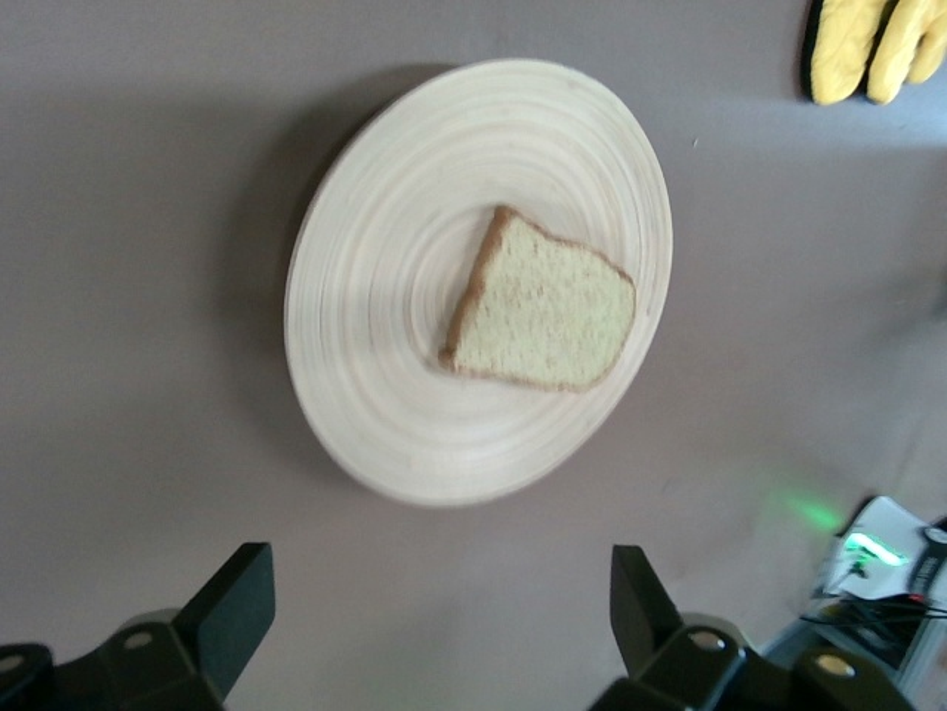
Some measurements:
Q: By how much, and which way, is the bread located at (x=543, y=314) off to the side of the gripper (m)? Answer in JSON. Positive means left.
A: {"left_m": -0.058}
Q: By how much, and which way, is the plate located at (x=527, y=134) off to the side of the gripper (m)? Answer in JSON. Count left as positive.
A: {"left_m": -0.041}
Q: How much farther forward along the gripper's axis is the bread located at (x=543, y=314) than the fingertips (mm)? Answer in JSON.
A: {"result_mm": 262}
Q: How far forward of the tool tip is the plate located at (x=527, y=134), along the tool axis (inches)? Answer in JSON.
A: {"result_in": 8.6}
